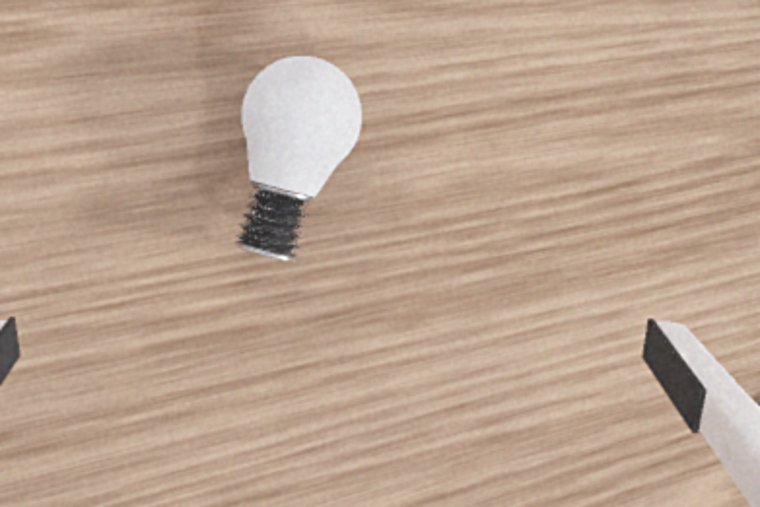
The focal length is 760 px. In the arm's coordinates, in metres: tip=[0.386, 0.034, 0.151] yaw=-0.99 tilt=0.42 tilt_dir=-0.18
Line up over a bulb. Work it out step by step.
Bulb: at (292, 146)
Where the gripper would land: (253, 266)
Offset right in the image: about 0.003 m
Offset up in the image: about 0.028 m
Image right, in the arm's axes = (cos(yaw), sin(yaw)) = (cos(-0.99), sin(-0.99)) = (0.549, -0.836)
Image up, in the arm's axes = (-sin(yaw), cos(yaw)) = (0.836, 0.549)
Move = offset right * image right + offset up * image up = 0.003 * (0.549, -0.836) + 0.028 * (0.836, 0.549) = (0.025, 0.013) m
Goal = tip + move = (0.386, 0.034) + (0.025, 0.013) = (0.411, 0.047) m
Distance to move = sqrt(0.025^2 + 0.013^2) = 0.028 m
Already lined up (within 0.02 m)? 0.028 >= 0.02, so no
